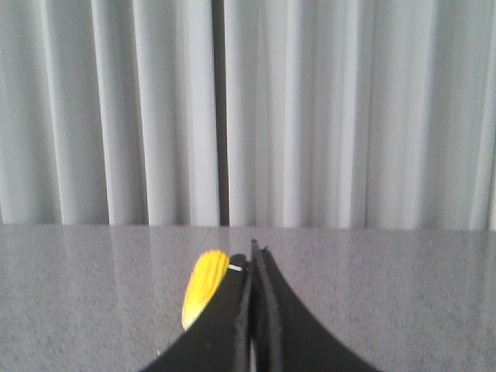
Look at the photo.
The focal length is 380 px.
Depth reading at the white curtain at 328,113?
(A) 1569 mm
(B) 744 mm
(B)

